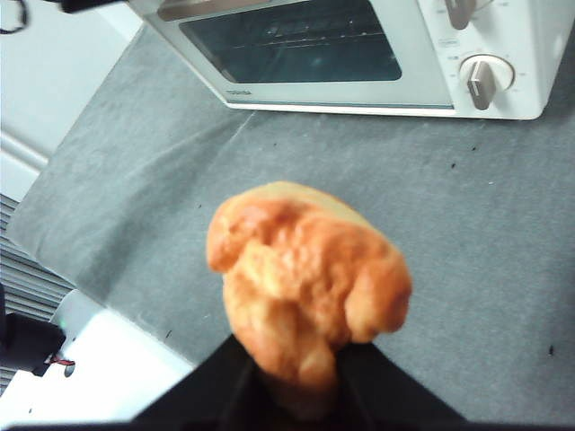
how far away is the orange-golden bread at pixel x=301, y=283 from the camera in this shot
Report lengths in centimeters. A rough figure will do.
8 cm

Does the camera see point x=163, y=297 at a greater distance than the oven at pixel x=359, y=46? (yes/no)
yes

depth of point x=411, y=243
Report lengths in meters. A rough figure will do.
0.34 m

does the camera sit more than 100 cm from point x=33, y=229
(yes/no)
no

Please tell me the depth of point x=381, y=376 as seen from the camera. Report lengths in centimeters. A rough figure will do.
8 cm

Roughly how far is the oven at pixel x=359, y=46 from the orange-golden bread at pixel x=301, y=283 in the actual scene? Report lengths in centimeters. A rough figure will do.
30 cm

